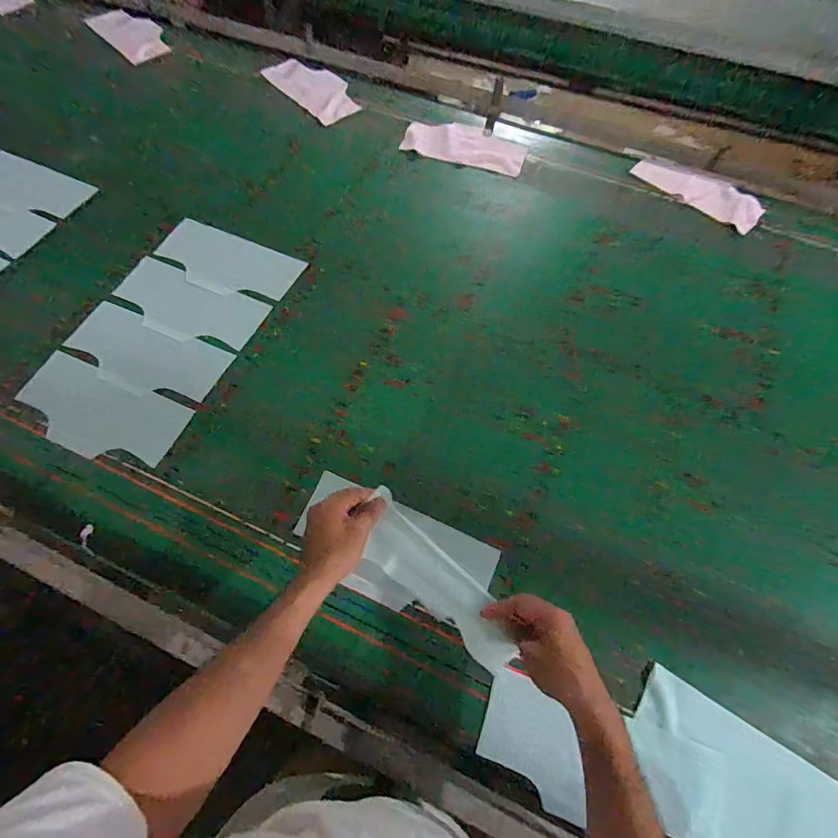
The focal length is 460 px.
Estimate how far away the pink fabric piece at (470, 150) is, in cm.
106.2
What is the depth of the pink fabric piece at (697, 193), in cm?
100.2
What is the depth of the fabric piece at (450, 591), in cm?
60.4
